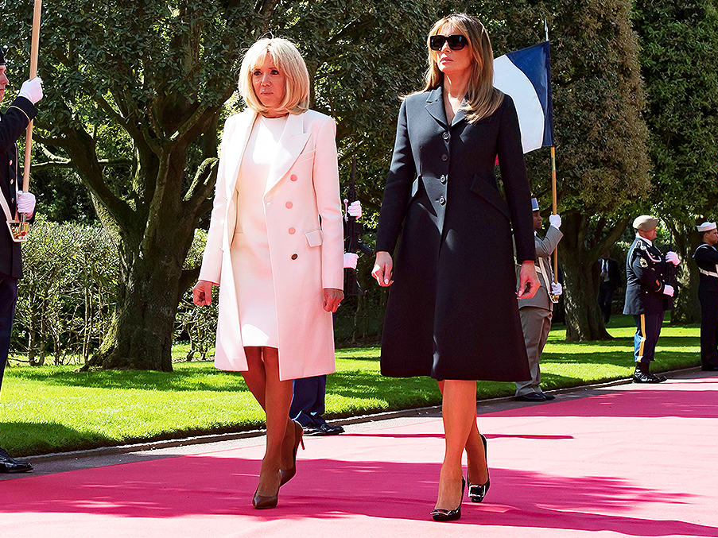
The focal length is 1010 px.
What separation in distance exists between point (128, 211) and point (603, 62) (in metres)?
11.7

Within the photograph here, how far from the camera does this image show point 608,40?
22.6 meters

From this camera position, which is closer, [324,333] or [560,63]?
[324,333]

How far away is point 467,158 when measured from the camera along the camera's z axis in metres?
4.70

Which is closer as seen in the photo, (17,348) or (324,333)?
(324,333)

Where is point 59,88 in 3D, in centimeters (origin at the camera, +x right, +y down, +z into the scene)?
(-356, -215, 1204)

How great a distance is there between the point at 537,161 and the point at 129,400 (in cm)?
1322

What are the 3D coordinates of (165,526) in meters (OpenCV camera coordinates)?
(-0.84, 1.12, 4.39)

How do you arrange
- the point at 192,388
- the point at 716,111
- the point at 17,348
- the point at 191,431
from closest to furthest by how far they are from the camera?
1. the point at 191,431
2. the point at 192,388
3. the point at 17,348
4. the point at 716,111

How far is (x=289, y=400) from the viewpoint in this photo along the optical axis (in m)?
4.98

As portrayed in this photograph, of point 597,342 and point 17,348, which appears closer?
point 17,348

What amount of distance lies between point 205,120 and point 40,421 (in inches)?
275

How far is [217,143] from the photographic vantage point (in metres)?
18.1

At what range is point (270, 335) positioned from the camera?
189 inches

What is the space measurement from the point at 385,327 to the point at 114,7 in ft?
29.1

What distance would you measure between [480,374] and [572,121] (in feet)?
60.2

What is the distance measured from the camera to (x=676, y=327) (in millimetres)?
33652

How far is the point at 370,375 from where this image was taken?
47.5 ft

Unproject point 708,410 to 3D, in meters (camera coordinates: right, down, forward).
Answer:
(3.49, 1.41, 10.09)

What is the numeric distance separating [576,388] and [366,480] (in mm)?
8124

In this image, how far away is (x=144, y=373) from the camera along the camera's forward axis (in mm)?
14079

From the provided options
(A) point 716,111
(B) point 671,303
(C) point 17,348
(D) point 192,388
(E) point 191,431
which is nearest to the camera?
(E) point 191,431

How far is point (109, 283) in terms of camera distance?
1697 centimetres
